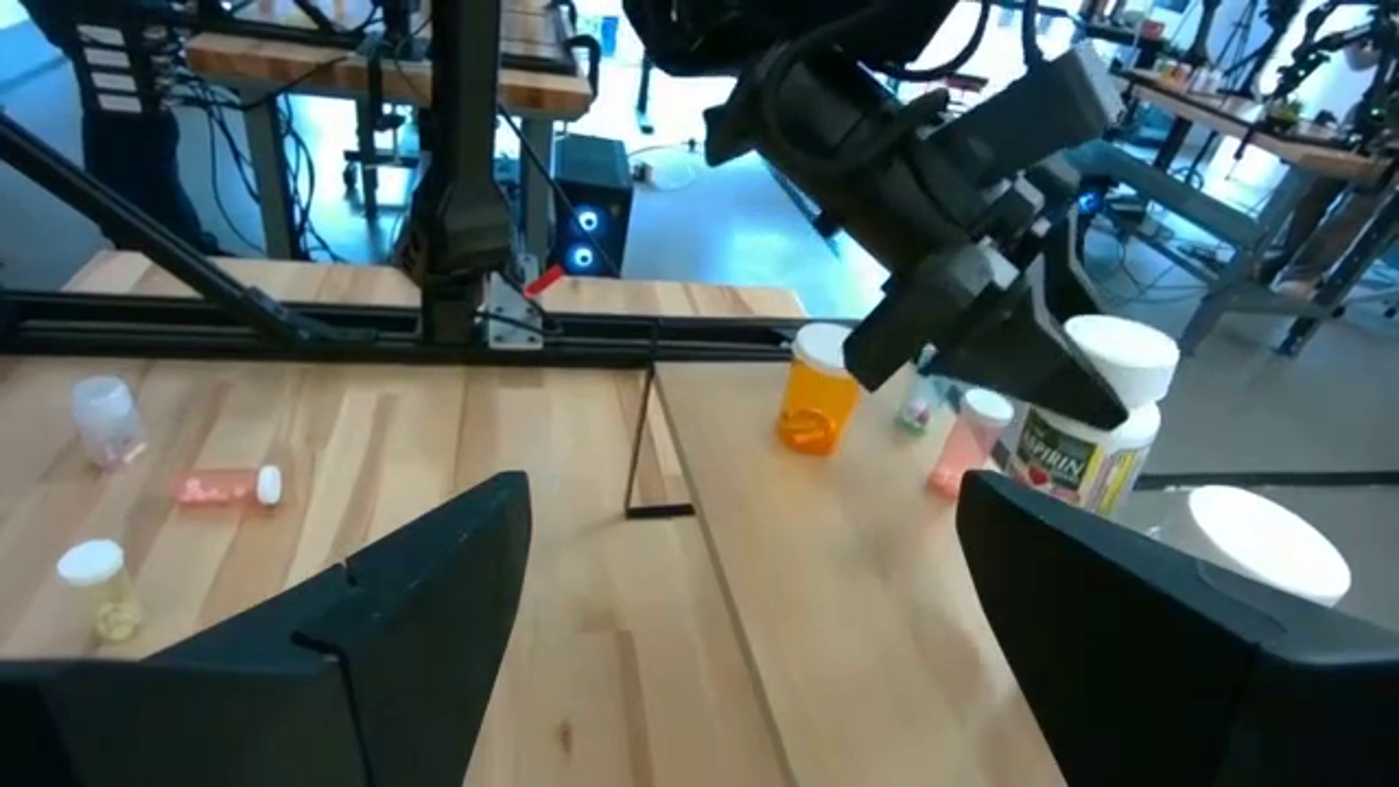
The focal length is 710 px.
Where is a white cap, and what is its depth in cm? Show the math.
Pixel: (1133, 353)
Endpoints: (1103, 315), (1164, 392)
Size in pixels = √((1164 − 1103)² + (392 − 315)²) = 98 px
True size ≈ 3.9 cm
Depth = focal length × true size / size in pixels = 710 × 3.9 / 98 = 28.3 cm
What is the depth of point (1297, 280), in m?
3.149
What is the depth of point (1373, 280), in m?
3.631
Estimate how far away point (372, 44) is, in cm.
142.0
